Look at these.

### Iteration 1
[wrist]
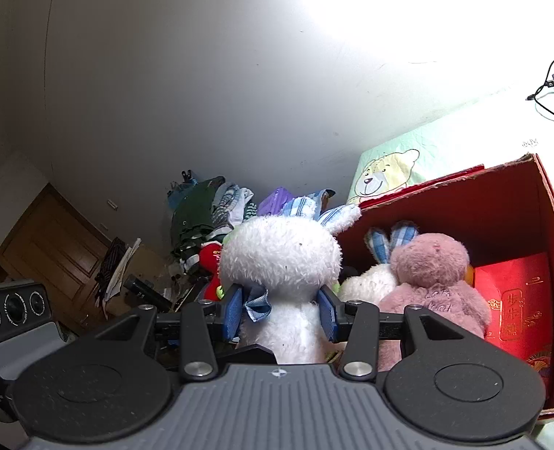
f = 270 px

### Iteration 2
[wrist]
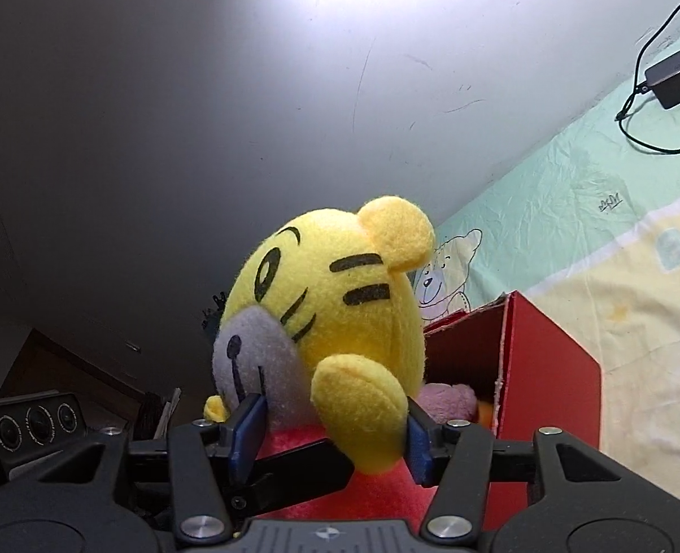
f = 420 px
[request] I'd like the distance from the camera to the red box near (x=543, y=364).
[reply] 10.0 inches.
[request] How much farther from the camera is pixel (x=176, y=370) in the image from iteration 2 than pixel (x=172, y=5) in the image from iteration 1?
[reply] 52.3 inches.
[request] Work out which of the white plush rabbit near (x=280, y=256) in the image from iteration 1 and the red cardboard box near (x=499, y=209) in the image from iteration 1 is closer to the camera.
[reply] The white plush rabbit.
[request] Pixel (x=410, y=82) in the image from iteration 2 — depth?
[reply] 21.9 inches.
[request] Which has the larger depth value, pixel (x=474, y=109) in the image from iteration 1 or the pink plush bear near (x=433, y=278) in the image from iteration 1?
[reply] Pixel (x=474, y=109) in the image from iteration 1.
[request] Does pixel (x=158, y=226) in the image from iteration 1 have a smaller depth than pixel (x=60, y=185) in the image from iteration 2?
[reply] No.
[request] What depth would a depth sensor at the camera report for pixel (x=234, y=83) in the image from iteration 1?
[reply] 24.5 inches.
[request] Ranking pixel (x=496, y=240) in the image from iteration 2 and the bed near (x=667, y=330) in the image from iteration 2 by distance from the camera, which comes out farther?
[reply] Pixel (x=496, y=240) in the image from iteration 2.
